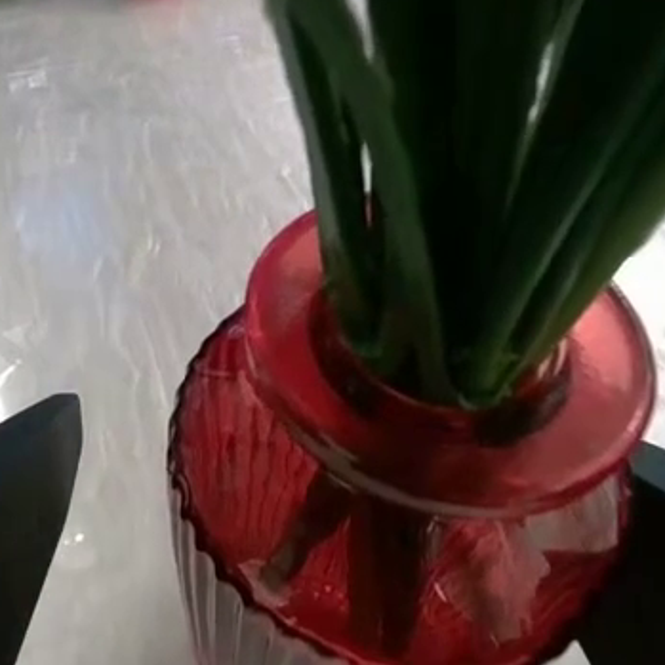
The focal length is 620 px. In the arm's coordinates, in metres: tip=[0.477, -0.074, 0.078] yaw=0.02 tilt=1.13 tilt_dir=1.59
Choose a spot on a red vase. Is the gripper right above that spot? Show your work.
Red vase: at (418, 488)
Where the gripper would land: (303, 425)
Offset right in the image ≈ 0.006 m
Offset up in the image ≈ -0.032 m
Image right, in the arm's axes = (cos(yaw), sin(yaw)) = (cos(0.02), sin(0.02)) = (1.000, 0.020)
Image up, in the arm's axes = (-sin(yaw), cos(yaw)) = (-0.020, 1.000)
Move = offset right * image right + offset up * image up = 0.006 * (1.000, 0.020) + (-0.032) * (-0.020, 1.000) = (0.007, -0.032) m
New position = tip + move = (0.477, -0.074) + (0.007, -0.032) = (0.484, -0.106) m
Distance to move = sqrt(0.007^2 + (-0.032)^2) = 0.033 m
Lined up (within 0.02 m)? 0.033 >= 0.02, so no
